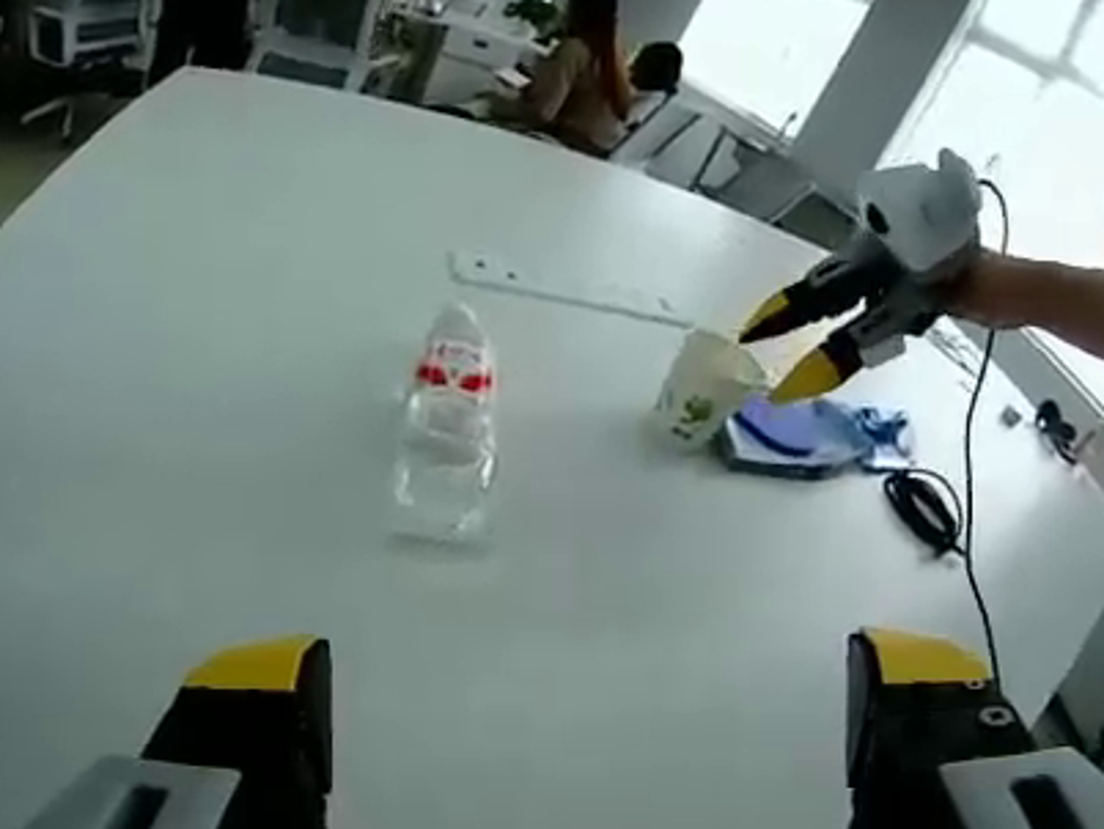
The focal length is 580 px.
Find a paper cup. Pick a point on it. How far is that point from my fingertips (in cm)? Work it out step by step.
Where the fingertips would meet: at (578, 612), depth ~ 12.4 cm
Paper cup: at (718, 377), depth ~ 42.9 cm
Forward = object depth - fingertip depth = 42.9 - 12.4 = 30.5 cm
Right of the fingertips ~ 9.9 cm
Down from the fingertips ~ -5.9 cm
Distance = sqrt(forward**2 + right**2 + down**2) = sqrt(30.5**2 + 9.9**2 + (-5.9)**2) = 32.6 cm
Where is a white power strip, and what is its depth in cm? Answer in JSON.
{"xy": [473, 267], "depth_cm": 55.5}
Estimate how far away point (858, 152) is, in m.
2.752
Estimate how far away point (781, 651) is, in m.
0.340
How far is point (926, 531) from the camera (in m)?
0.536
